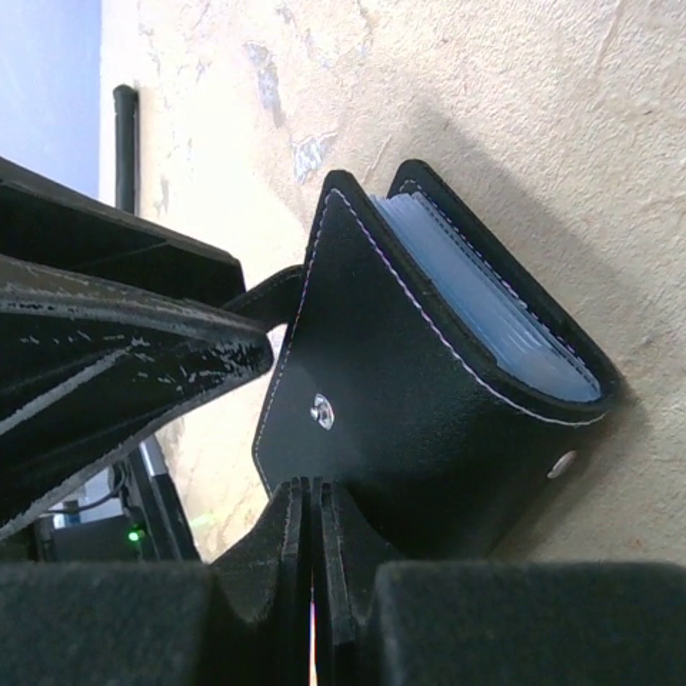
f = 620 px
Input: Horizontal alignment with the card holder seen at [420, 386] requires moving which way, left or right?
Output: right
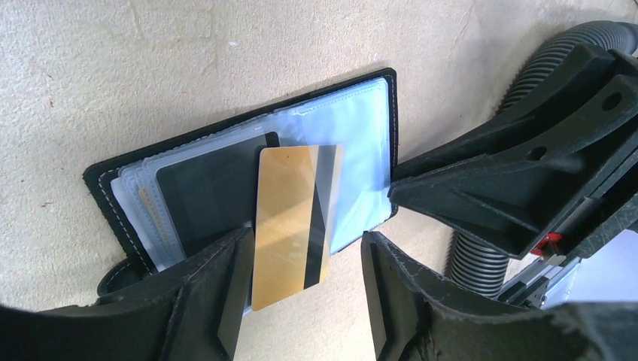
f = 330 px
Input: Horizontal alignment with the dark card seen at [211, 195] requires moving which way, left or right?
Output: left
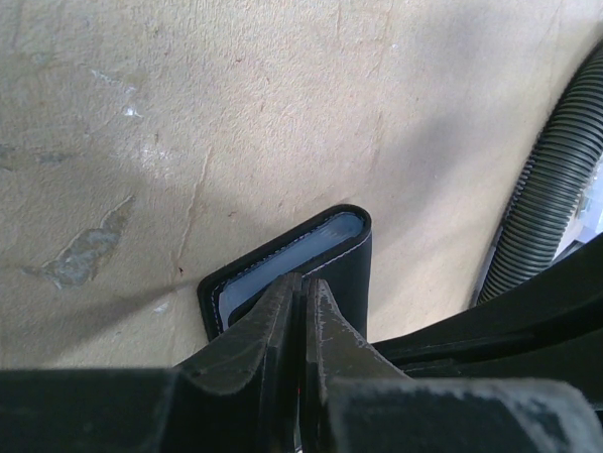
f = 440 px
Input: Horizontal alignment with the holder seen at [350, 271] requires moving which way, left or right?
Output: right
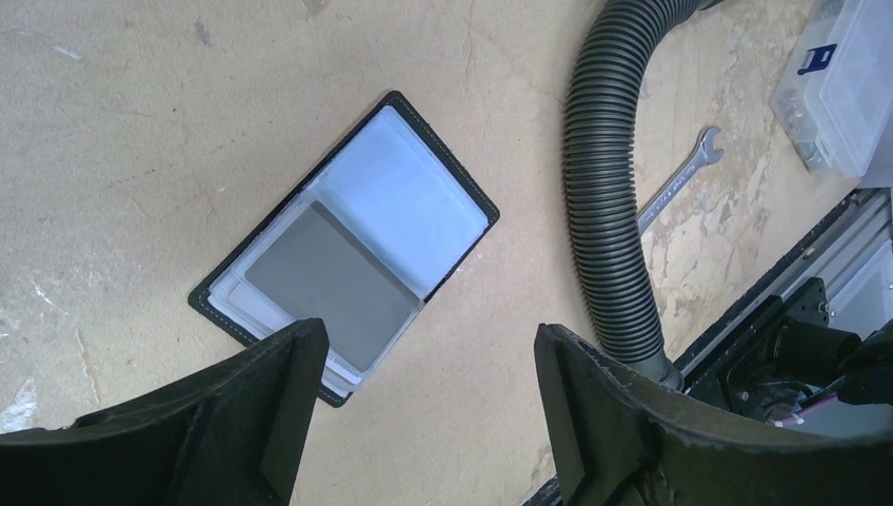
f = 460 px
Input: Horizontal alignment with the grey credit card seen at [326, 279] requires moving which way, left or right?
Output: left
